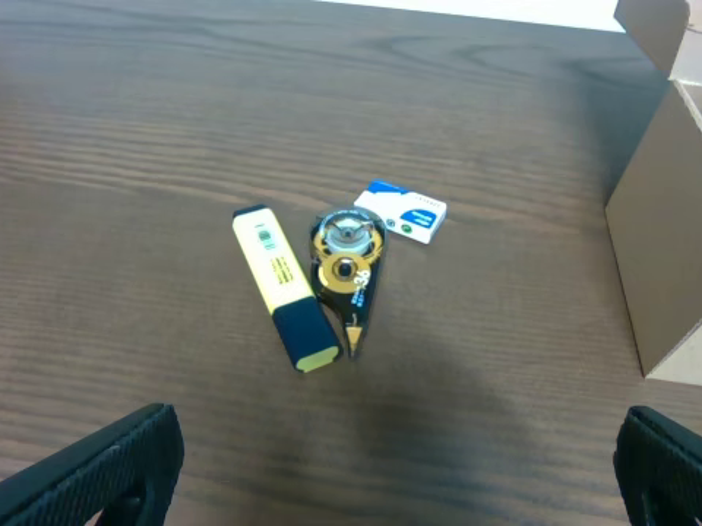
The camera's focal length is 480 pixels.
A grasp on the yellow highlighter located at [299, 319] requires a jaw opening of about 2.4 centimetres.
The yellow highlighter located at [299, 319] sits 24.1 centimetres from the camera.
